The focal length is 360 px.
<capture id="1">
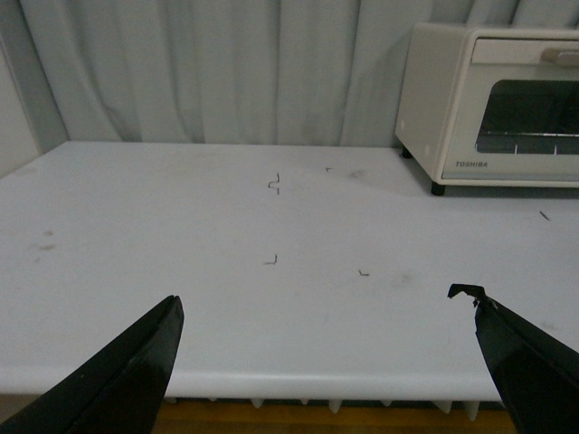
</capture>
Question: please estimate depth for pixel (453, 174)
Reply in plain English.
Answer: Looking through the camera, pixel (453, 174) is about 50.0 cm away.

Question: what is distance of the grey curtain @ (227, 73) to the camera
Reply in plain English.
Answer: The camera sees the grey curtain @ (227, 73) at a depth of 61.4 cm.

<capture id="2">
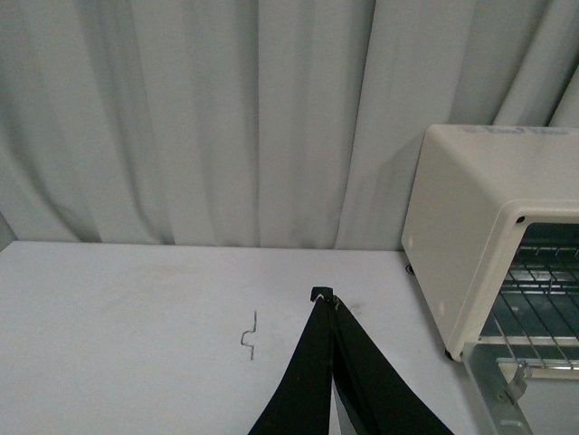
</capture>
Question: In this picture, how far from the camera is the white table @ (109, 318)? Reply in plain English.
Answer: The estimated depth of the white table @ (109, 318) from the camera is 45.4 cm.

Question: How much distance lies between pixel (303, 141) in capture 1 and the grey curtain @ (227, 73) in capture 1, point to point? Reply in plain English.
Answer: distance from pixel (303, 141) in capture 1 to the grey curtain @ (227, 73) in capture 1 is roughly 17.9 cm

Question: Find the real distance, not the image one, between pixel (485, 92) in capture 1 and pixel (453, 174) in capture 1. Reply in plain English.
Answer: Measured point to point, pixel (485, 92) in capture 1 and pixel (453, 174) in capture 1 are 11.1 cm apart.

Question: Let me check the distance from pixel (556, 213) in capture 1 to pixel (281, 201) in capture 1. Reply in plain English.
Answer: The real-world distance between pixel (556, 213) in capture 1 and pixel (281, 201) in capture 1 is approximately 37.7 cm.

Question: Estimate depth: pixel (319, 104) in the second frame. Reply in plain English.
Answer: In camera coordinates, pixel (319, 104) in the second frame has a depth of 42.8 cm.

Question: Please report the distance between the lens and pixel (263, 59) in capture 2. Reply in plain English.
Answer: The distance between the lens and pixel (263, 59) in capture 2 is 39.7 cm.

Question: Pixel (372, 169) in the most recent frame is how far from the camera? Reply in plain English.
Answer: The camera sees pixel (372, 169) in the most recent frame at a depth of 47.5 cm.

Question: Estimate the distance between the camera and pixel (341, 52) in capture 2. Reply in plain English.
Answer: Pixel (341, 52) in capture 2 sits 39.5 cm from the camera.

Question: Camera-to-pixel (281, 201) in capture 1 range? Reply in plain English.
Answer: The camera's distance to pixel (281, 201) in capture 1 comes out to 52.4 cm.

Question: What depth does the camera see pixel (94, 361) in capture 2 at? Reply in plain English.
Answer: Pixel (94, 361) in capture 2 has a depth from the camera of 40.1 cm.

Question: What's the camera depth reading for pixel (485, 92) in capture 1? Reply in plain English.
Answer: From where the picture was taken, pixel (485, 92) in capture 1 is about 44.1 cm away.

